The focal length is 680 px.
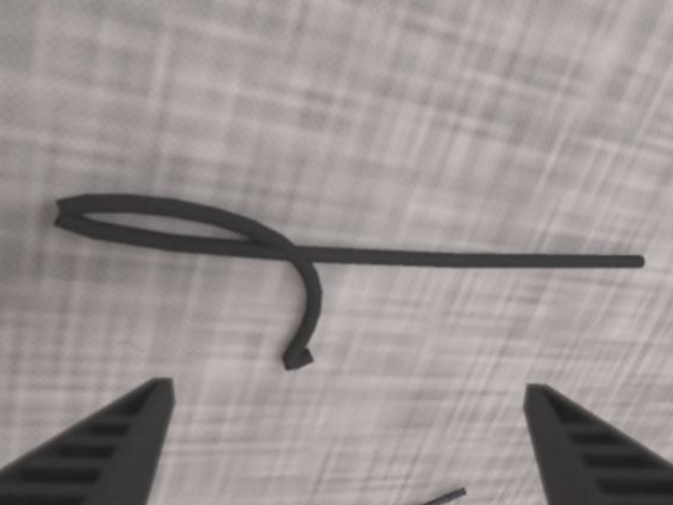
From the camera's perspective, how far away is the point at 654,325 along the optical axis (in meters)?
0.239

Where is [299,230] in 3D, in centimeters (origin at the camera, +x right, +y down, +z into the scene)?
(-0.9, -0.5, 17.0)

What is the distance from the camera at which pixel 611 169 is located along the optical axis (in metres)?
0.197

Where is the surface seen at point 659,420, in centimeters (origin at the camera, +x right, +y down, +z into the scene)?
(12.9, 6.7, 27.0)

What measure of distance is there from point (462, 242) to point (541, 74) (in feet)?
0.160

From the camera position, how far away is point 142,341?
169 mm

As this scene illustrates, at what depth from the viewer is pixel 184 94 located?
14.4 centimetres

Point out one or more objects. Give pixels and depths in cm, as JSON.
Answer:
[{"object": "bolt", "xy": [434, 504], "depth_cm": 23.8}]

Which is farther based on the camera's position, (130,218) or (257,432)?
(257,432)

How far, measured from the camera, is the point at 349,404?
20.4 cm

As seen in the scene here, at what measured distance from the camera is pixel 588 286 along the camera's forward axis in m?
0.218

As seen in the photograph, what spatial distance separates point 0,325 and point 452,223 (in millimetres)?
115

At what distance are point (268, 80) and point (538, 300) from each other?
114mm

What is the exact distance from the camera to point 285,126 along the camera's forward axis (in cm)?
15.5

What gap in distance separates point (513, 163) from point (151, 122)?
0.096 meters

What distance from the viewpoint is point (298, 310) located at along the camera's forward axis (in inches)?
7.14

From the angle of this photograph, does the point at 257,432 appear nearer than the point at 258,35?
No

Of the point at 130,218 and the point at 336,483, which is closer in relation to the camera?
the point at 130,218
